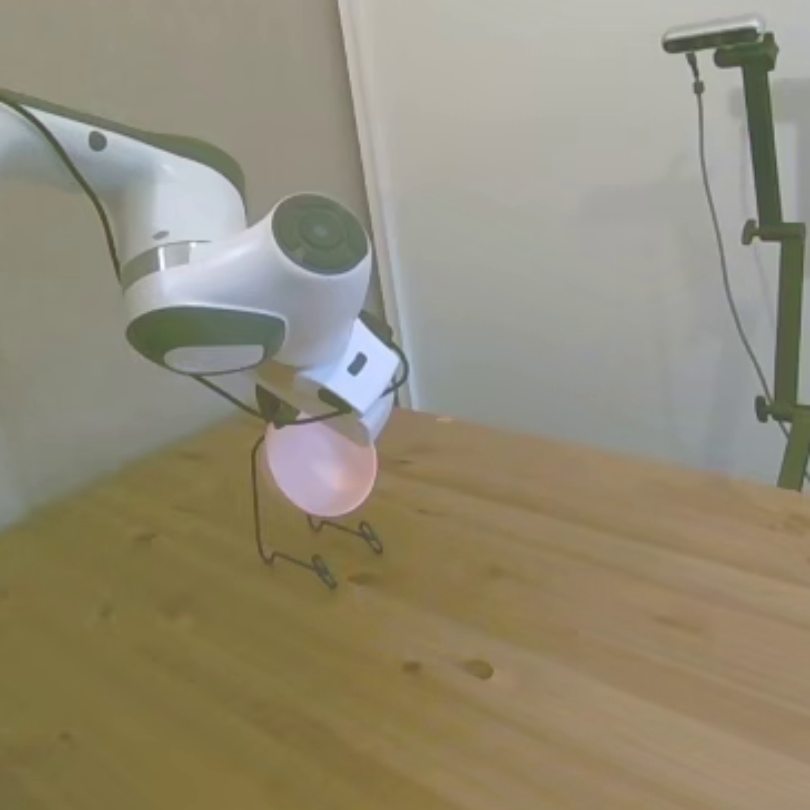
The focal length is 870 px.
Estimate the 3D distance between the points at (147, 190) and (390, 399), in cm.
27.1
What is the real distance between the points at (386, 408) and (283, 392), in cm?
10.2
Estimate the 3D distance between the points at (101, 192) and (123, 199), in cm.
1.6
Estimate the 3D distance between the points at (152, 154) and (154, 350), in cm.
14.3
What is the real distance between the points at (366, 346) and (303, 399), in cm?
9.3
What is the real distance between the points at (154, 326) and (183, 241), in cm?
6.3
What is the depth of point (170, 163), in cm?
63.6
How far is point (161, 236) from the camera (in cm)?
61.2
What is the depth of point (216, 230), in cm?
62.5
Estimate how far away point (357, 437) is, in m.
0.785
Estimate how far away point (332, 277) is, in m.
0.597
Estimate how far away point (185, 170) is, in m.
0.639
